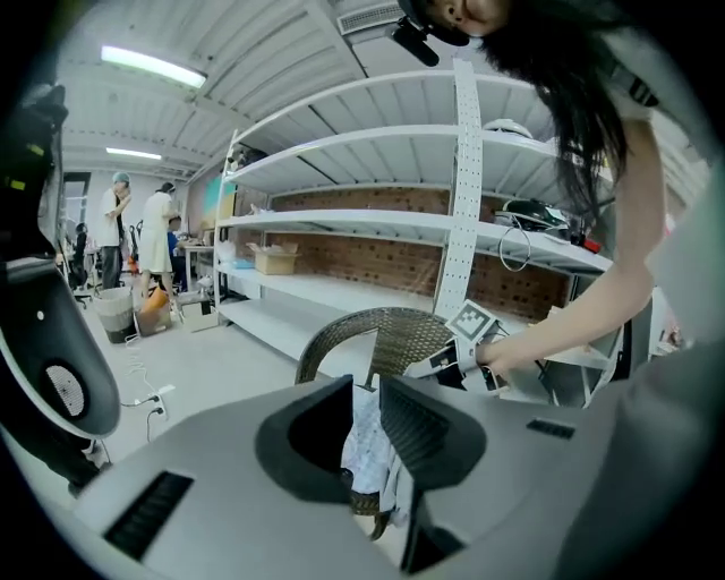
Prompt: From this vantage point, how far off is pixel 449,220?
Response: In camera coordinates, pixel 449,220 has a depth of 0.59 metres.

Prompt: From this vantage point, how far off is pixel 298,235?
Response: In camera coordinates, pixel 298,235 has a depth of 1.69 metres.

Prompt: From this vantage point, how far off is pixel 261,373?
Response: In camera coordinates, pixel 261,373 has a depth of 1.00 metres.

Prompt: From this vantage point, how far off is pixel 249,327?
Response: In camera coordinates, pixel 249,327 has a depth of 1.24 metres.

